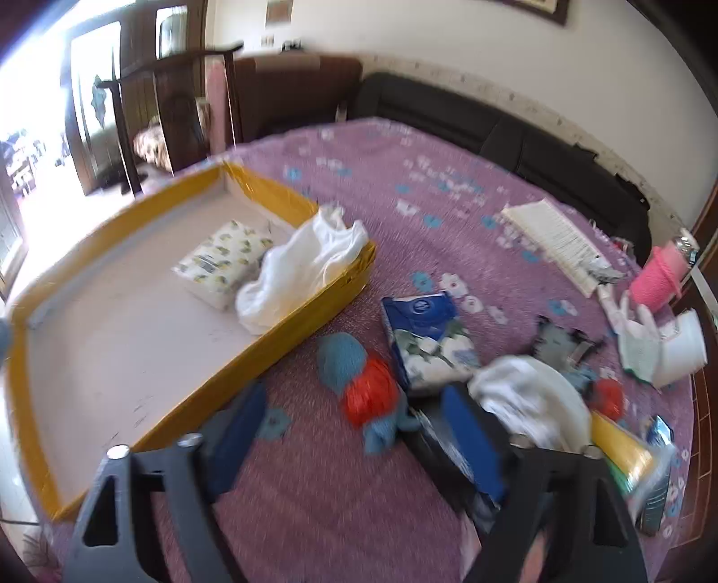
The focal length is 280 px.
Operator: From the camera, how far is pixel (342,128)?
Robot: Roughly 49 cm
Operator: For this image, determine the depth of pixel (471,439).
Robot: Roughly 8 cm
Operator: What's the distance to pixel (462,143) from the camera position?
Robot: Roughly 113 cm
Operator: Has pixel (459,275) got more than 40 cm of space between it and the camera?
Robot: Nope
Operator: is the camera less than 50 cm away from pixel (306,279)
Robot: Yep
